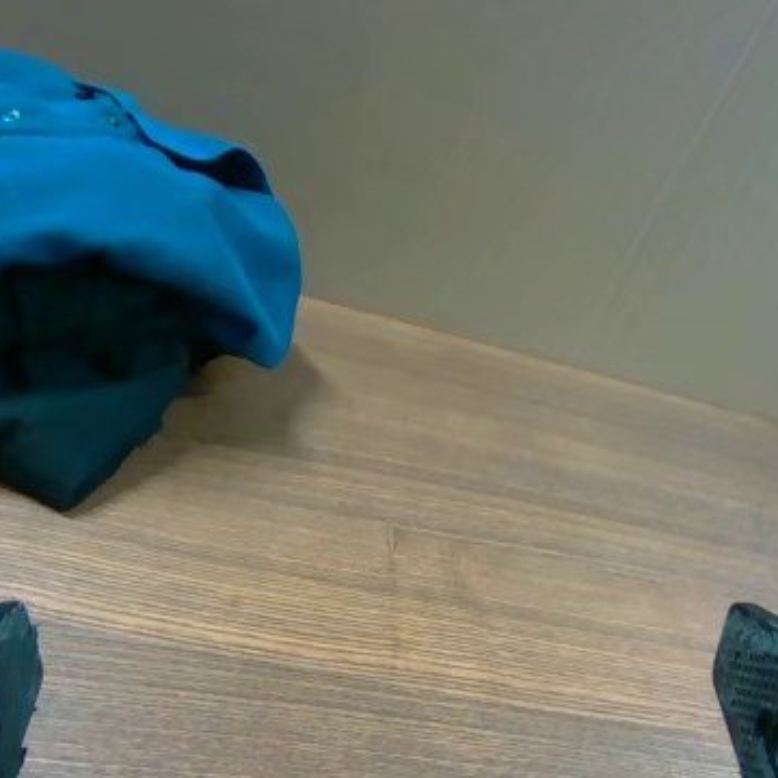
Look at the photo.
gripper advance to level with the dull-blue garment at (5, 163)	0.26 metres
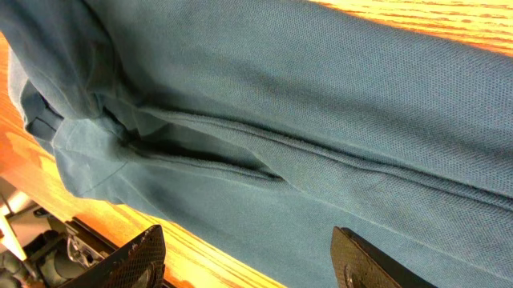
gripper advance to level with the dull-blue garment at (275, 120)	0.09 metres
